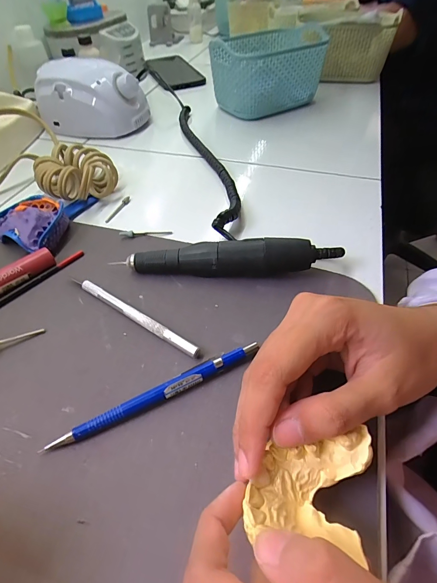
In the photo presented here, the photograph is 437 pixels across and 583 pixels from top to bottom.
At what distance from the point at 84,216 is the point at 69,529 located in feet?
0.932

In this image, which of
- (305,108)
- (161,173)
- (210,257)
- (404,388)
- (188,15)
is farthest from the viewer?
(188,15)

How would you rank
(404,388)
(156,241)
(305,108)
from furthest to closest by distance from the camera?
1. (305,108)
2. (156,241)
3. (404,388)

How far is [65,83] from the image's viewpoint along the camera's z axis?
0.420 meters

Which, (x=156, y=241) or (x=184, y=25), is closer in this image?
(x=156, y=241)

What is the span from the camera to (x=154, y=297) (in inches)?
10.02

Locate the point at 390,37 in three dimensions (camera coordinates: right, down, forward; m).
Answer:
(0.284, -0.418, 0.525)

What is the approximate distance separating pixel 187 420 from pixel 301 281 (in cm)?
13.8

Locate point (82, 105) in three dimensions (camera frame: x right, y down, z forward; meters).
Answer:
(-0.183, -0.250, 0.428)

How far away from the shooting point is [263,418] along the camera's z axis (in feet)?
0.449

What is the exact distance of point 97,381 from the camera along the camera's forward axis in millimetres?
210

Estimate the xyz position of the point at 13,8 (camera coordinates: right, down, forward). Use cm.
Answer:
(-31.4, -43.4, 49.0)

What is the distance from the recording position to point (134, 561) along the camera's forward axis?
0.149 m

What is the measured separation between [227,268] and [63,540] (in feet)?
0.621

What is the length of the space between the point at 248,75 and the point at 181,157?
0.142 m

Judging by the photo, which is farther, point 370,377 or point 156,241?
point 156,241

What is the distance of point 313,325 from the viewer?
0.481ft

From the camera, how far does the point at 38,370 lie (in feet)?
0.709

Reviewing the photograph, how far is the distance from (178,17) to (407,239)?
1160 mm

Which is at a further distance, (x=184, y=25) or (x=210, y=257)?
(x=184, y=25)

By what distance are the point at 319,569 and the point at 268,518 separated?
1.52 inches

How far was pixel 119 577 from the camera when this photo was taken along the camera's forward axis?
0.146 m

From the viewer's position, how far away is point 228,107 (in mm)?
490
